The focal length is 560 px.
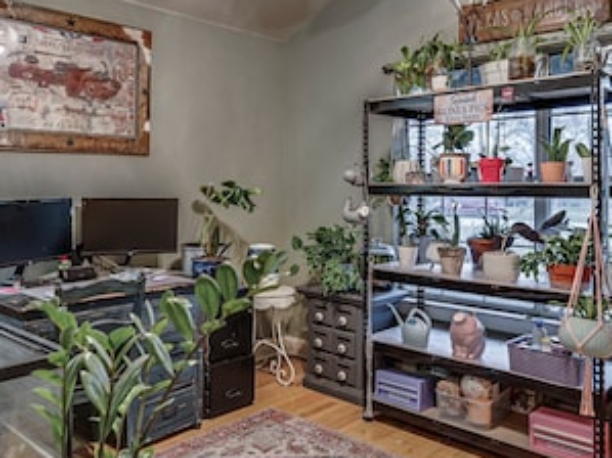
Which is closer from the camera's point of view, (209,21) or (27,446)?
(27,446)

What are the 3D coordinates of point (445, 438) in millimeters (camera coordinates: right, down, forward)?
(700, 1057, 3025)

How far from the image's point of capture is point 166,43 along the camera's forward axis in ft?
11.8

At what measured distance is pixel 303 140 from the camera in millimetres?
4327

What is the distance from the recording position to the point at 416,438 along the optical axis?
3.04 m

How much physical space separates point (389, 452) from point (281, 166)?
7.59ft

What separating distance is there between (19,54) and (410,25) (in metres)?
2.40

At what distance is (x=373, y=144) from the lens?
3842 mm

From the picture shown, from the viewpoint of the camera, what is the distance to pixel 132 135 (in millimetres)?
3445

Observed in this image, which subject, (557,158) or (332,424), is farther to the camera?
(332,424)

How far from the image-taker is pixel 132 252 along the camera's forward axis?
3.27 metres

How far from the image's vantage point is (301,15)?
4152 mm

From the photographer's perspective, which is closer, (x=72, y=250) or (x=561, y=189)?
(x=561, y=189)

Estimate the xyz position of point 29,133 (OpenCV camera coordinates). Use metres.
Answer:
(-1.53, -0.53, 2.97)

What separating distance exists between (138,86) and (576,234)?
2592 mm

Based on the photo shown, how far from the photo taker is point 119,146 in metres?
3.39

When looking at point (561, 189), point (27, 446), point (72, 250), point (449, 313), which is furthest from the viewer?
point (449, 313)

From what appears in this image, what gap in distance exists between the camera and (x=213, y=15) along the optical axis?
3785mm

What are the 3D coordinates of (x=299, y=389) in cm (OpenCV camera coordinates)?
(-5, 101, 369)

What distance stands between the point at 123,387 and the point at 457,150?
8.61 feet

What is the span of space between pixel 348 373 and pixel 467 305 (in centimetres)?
84

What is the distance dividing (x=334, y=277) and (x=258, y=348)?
1.17 metres

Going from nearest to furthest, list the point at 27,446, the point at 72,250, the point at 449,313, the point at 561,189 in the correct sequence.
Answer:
the point at 27,446, the point at 561,189, the point at 72,250, the point at 449,313
